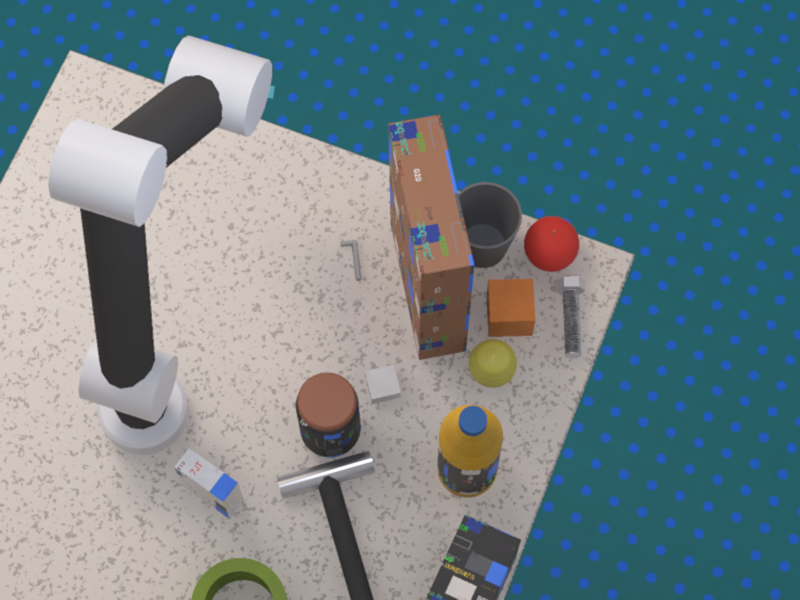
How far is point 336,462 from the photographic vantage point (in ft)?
6.763

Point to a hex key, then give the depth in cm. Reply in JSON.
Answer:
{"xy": [355, 256], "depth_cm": 217.1}

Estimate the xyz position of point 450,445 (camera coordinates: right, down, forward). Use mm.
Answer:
(54, 157, 1939)

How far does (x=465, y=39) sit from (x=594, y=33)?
0.240 m

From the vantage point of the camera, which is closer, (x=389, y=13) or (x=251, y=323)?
(x=251, y=323)

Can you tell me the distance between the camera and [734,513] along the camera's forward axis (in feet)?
9.929

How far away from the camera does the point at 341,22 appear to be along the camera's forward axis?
11.024ft

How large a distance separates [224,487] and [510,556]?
324 millimetres

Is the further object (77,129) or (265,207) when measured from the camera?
(265,207)

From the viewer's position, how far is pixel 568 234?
2125 mm

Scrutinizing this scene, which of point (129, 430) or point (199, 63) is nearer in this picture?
point (199, 63)

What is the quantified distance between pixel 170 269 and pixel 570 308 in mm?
482

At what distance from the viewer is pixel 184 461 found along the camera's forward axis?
200.2cm

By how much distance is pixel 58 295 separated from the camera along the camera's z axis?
7.089 ft

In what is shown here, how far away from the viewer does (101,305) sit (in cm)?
181.8

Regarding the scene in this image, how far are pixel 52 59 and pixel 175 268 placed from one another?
1.286m

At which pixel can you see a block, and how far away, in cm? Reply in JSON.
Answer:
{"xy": [382, 384], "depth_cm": 210.0}

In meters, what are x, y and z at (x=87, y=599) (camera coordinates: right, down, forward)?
(-0.352, 0.337, 2.031)

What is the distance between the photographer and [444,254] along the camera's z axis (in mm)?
1881
